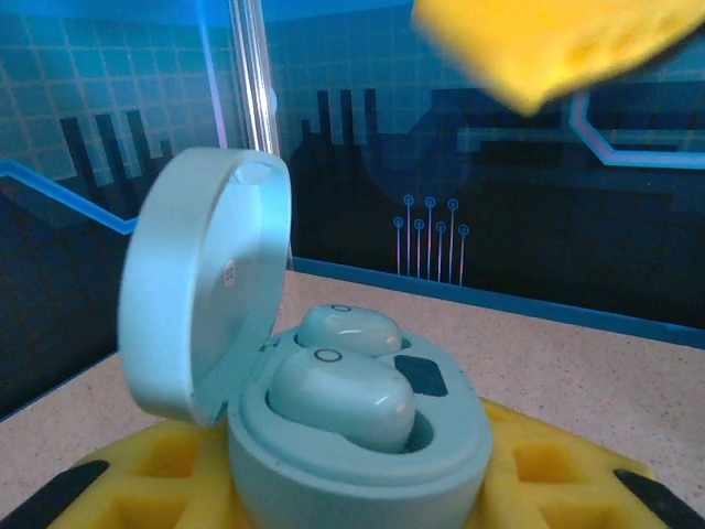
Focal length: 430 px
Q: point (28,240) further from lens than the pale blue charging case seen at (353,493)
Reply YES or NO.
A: YES.
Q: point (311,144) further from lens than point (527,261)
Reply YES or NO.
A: YES.
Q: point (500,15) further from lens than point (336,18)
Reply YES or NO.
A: NO.
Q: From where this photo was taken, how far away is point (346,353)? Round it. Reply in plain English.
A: In camera coordinates, point (346,353) has a depth of 6 centimetres.
